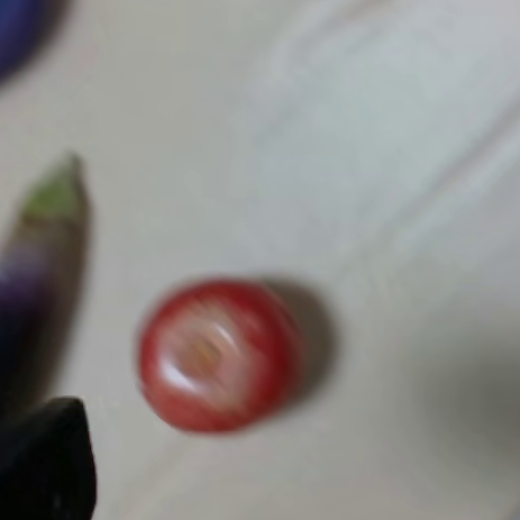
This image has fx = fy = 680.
Can I get the width of the red apple at 221,354? Give it in mm. A rough figure will do. Number only.
71

what is distance of the red apple at 221,354 to the camera
Give it in mm. A rough figure will do. Number only.
286

